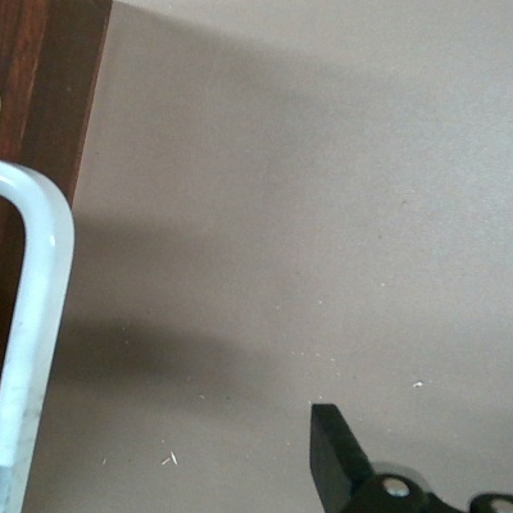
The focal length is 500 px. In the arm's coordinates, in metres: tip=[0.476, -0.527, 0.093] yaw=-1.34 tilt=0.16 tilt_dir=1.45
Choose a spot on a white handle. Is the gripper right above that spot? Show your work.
White handle: pixel (27, 327)
Going straight down, the gripper lands at: (206, 349)
Gap right in the image ≈ -0.020 m
Gap up in the image ≈ 0.045 m
Image right, in the arm's axes = (cos(yaw), sin(yaw)) = (cos(-1.34), sin(-1.34)) = (0.229, -0.973)
Image up, in the arm's axes = (-sin(yaw), cos(yaw)) = (0.973, 0.229)
Move = gap right × image right + gap up × image up = -0.020 × (0.229, -0.973) + 0.045 × (0.973, 0.229) = (0.039, 0.030) m
Goal = tip + move = (0.476, -0.527) + (0.039, 0.030) = (0.515, -0.497) m
Length of the move = √(0.039² + 0.030²) = 0.049 m
Lined up (within 0.02 m)? 0.049 ≥ 0.02, so no
